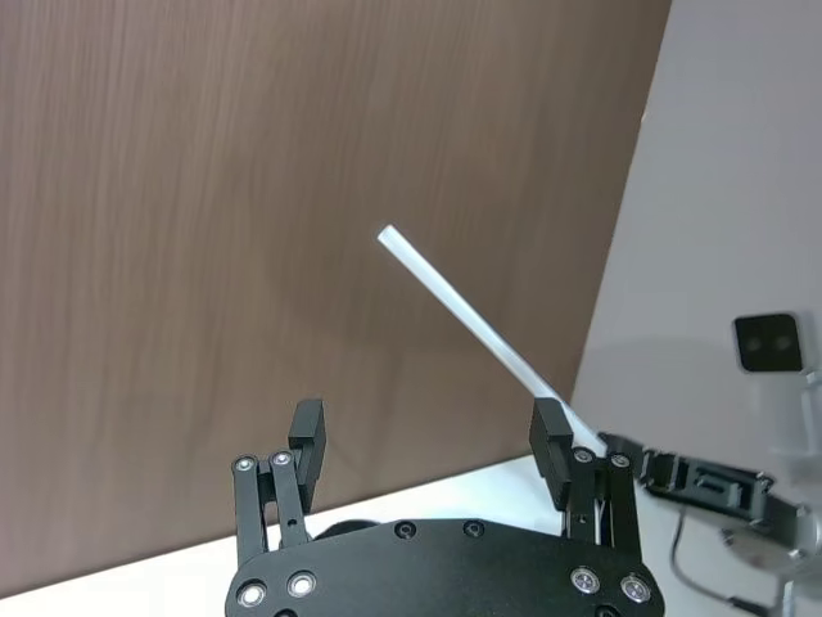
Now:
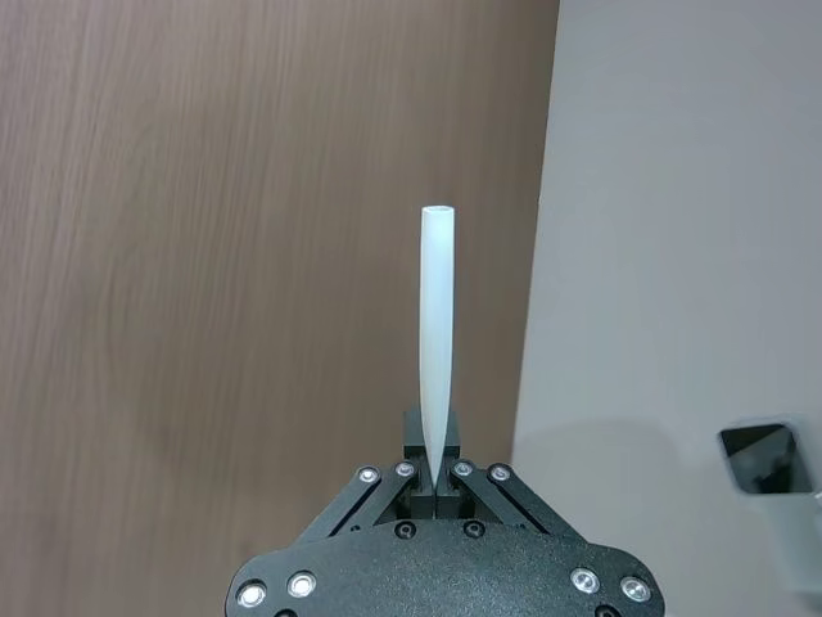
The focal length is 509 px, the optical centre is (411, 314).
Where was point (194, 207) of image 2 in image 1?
[315, 103]
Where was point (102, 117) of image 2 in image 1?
[251, 26]
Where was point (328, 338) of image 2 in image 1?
[416, 227]
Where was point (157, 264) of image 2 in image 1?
[285, 148]
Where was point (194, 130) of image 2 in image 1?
[318, 37]
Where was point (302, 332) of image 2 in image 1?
[394, 218]
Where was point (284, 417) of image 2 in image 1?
[375, 286]
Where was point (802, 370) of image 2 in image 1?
out of view
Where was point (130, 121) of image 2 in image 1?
[270, 29]
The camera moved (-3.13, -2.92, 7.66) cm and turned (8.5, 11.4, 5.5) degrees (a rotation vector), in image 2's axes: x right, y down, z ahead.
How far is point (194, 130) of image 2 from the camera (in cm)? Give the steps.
Same point in image 1: (318, 37)
Lens distortion: small
Corrected for the turn = (318, 37) rotated by (-8.5, -11.4, -5.5) degrees = (195, 129)
Parallax in x = 195 - 194 = 1 px, too small to triangulate
Depth ≈ 33.3 cm
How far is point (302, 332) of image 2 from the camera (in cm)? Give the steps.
Same point in image 1: (394, 218)
Lens distortion: small
Corrected for the turn = (394, 218) rotated by (-8.5, -11.4, -5.5) degrees = (286, 300)
Parallax in y = 300 - 332 = -32 px
Pixels from centre = 300 - 314 = -14 px
Depth = (focal length × move down - pixels from centre × move ahead) / parallax = (509 × (-2.92) - (-14) × 7.66) / (-32) = (-1486.28 - (-107.24)) / (-32) = -1379.04 / (-32) = 43.1 cm
